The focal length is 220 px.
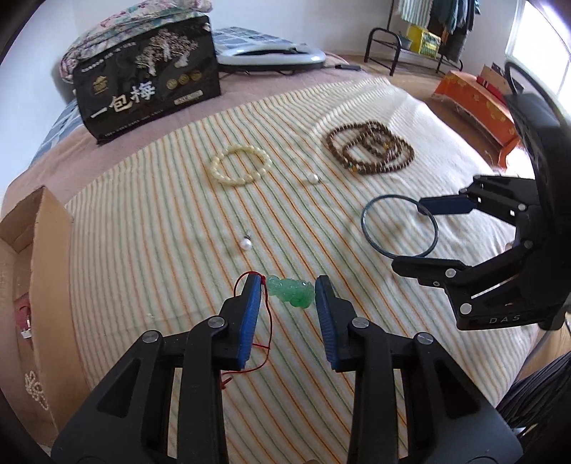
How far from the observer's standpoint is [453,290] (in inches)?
3.92

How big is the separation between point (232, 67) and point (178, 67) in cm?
14.2

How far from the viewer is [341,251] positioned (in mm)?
171

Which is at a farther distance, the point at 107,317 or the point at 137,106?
the point at 137,106

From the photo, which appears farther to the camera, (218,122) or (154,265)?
(218,122)

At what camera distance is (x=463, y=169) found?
242mm

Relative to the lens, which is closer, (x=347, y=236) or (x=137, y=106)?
(x=347, y=236)

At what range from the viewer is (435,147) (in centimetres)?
25.9

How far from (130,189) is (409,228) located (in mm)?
292

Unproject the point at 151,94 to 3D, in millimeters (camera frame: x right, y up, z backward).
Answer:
(-204, 198, -244)

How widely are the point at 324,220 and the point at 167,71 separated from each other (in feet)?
1.03

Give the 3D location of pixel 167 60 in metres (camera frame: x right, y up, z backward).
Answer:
(-0.178, 0.247, -0.224)

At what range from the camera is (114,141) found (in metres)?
0.25

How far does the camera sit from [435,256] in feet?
0.56

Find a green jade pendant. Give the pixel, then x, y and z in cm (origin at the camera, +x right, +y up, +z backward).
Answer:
[291, 293], at (0.3, -3.8, -11.7)

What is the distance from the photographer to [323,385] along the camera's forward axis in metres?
0.12

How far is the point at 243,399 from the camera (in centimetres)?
11.0

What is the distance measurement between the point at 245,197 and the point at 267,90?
235mm
